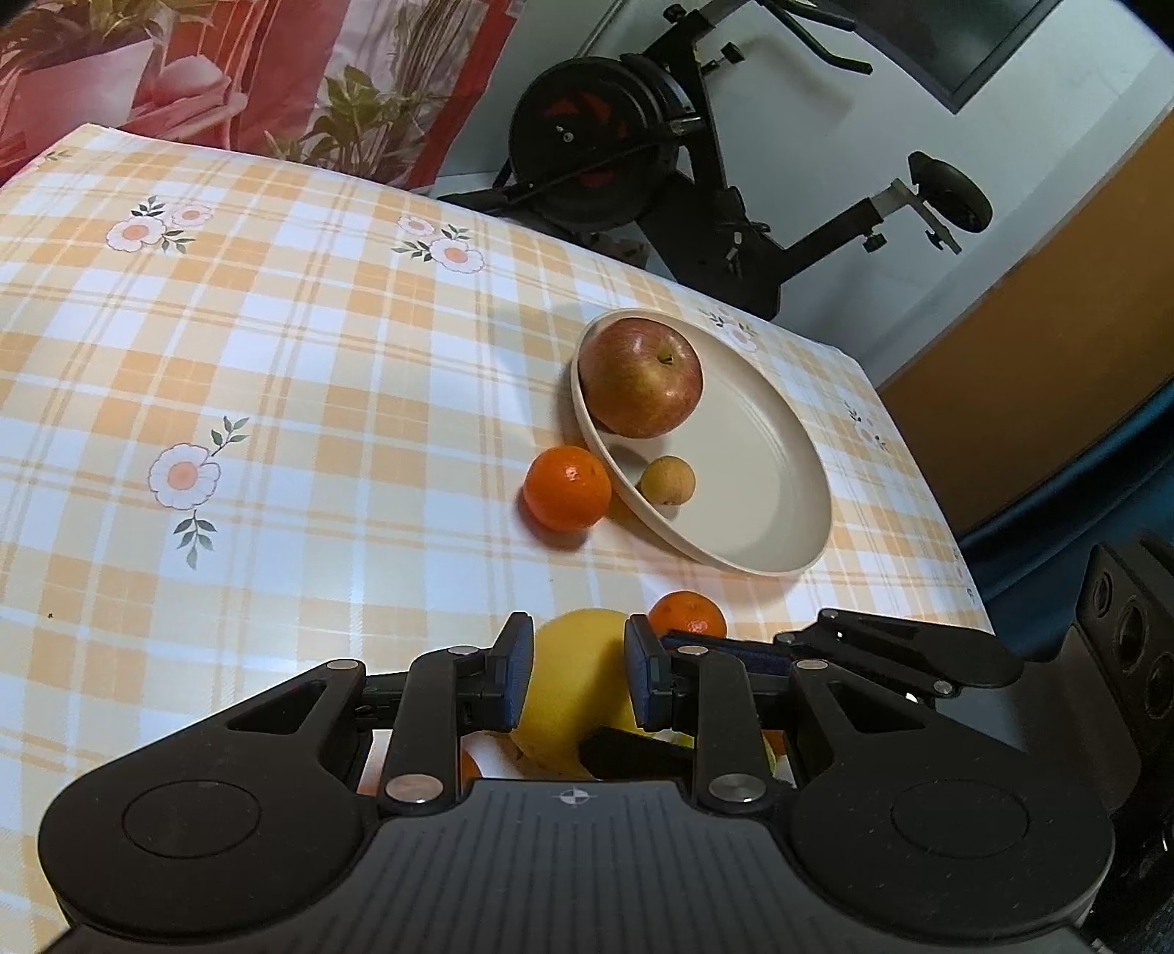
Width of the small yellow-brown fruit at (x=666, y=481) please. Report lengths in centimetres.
2.9
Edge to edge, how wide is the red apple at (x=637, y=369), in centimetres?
6.4
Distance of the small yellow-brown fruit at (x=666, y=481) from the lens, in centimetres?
27.6
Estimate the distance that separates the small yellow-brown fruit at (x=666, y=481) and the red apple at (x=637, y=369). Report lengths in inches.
2.3
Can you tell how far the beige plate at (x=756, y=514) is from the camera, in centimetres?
33.3
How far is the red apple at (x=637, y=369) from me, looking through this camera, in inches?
10.2
